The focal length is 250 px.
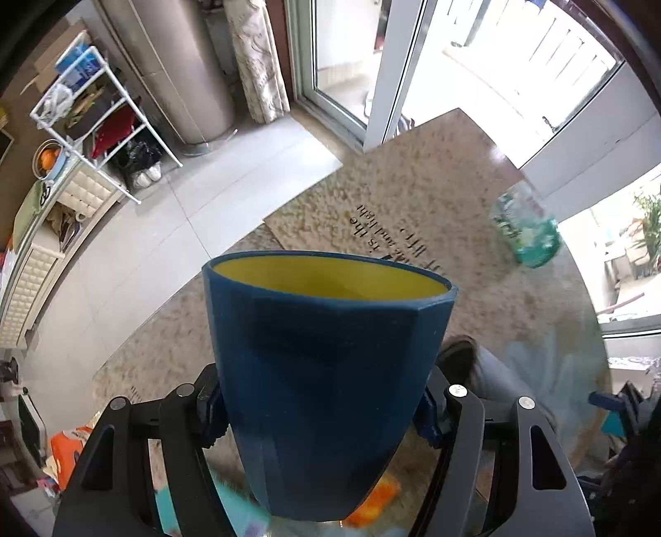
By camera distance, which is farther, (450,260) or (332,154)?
(332,154)

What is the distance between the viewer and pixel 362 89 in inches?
45.75

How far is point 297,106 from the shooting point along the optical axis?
1147mm

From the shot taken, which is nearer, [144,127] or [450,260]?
[450,260]

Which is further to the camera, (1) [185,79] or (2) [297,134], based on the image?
(2) [297,134]

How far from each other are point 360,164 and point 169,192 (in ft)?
3.87

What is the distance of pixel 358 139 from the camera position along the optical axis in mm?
1097

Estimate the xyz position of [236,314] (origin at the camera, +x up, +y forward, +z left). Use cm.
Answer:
(-0.8, 4.7, 1.7)

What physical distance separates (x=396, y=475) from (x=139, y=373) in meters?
0.29

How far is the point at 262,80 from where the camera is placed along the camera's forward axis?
82.8 centimetres

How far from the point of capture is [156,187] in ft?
3.46

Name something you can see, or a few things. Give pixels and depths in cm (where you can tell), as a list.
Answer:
- blue cup (322, 380): 4.7 cm
- shelf rack (95, 119)

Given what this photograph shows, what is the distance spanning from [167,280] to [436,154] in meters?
1.10

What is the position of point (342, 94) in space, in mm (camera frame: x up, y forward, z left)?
(996, 1141, -98)

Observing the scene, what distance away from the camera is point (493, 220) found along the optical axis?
22.6 centimetres

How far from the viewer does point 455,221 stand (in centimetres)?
23.7

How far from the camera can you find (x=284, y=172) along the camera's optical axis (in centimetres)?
106.3

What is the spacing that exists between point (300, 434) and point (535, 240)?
0.853ft
